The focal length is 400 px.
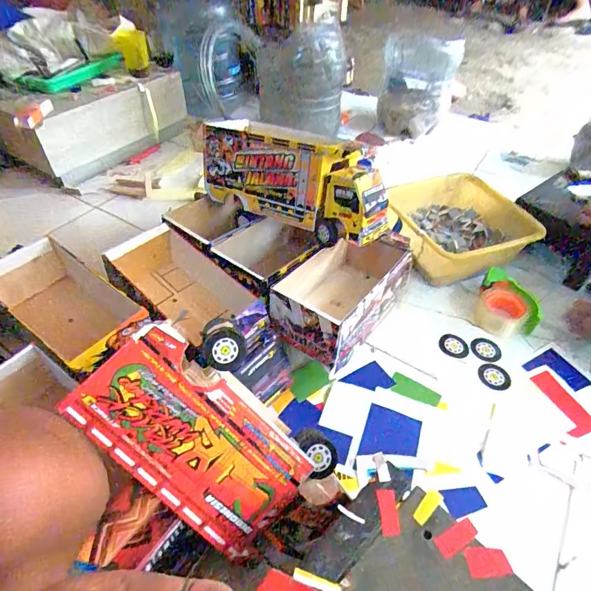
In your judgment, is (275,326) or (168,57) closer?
(275,326)

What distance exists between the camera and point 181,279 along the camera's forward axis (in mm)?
736

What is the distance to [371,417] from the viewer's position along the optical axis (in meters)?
0.66

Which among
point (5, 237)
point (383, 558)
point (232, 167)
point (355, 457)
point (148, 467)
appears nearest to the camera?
point (383, 558)

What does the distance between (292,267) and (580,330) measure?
1.873ft

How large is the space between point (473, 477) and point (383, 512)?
0.947 feet

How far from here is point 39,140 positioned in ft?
3.47

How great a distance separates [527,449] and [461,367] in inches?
6.55

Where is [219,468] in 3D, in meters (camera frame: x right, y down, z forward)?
(-0.084, 0.189, 0.439)

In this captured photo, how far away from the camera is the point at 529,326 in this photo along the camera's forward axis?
2.462 ft

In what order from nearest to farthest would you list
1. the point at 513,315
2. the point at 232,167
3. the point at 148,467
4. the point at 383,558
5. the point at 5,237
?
1. the point at 383,558
2. the point at 148,467
3. the point at 232,167
4. the point at 513,315
5. the point at 5,237

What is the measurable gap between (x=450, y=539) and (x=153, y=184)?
1058mm

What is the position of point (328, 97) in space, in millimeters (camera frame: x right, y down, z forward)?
(91, -549, 1116)

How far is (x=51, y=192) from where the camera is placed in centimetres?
110.3

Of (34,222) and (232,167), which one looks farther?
(34,222)

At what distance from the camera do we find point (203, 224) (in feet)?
2.60

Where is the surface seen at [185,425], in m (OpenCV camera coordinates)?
(-0.118, 0.140, 0.432)

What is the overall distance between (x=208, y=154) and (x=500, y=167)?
0.91 meters

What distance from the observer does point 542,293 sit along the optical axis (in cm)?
86.1

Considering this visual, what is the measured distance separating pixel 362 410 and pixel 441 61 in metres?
1.03

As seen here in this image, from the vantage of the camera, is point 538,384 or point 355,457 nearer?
point 355,457

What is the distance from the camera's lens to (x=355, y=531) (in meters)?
0.38

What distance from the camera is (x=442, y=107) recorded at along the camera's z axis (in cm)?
126.9
